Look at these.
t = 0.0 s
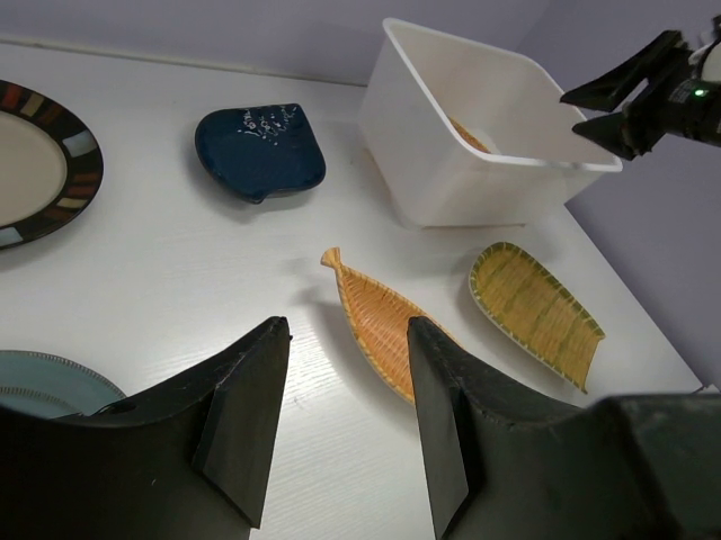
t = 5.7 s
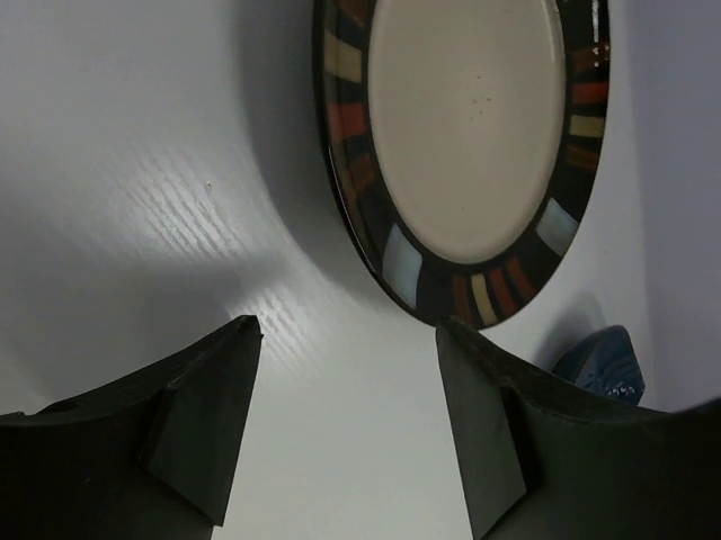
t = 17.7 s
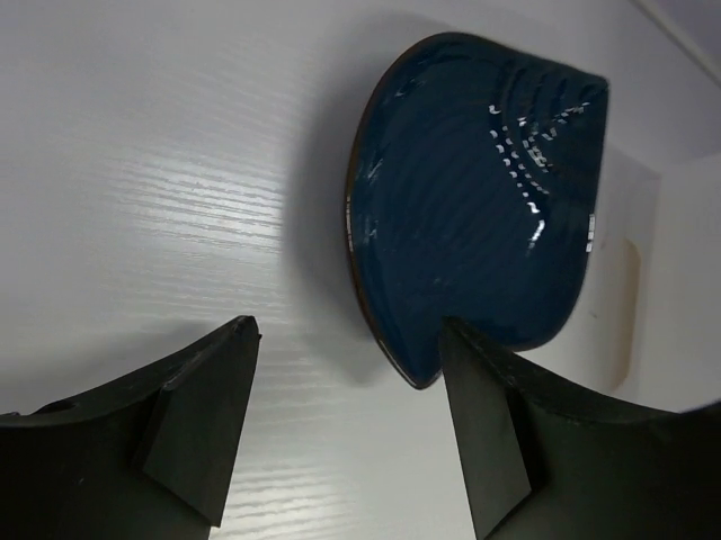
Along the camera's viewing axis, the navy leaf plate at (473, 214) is 21.5 centimetres out.
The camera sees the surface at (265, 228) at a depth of 17.5 centimetres.
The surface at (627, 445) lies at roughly 4.6 centimetres from the camera.
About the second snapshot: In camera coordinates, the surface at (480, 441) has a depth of 9.8 centimetres.
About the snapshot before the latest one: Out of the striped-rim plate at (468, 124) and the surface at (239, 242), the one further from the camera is the striped-rim plate at (468, 124).
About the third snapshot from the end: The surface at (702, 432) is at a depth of 3.2 centimetres.
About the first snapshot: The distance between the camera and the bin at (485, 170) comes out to 50.4 centimetres.
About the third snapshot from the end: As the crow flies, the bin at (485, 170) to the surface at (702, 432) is 50.4 centimetres.
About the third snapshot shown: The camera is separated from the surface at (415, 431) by 21.9 centimetres.
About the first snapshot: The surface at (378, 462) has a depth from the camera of 41.2 centimetres.
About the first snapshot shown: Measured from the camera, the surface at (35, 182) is 41.4 centimetres away.
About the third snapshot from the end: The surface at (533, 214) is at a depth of 68.7 centimetres.
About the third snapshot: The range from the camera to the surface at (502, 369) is 9.3 centimetres.
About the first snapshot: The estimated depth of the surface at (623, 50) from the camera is 75.0 centimetres.
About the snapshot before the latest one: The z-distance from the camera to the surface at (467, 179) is 21.4 centimetres.
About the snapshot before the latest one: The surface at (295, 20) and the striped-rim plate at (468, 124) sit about 9.5 centimetres from each other.
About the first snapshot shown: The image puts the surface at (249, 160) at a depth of 53.9 centimetres.
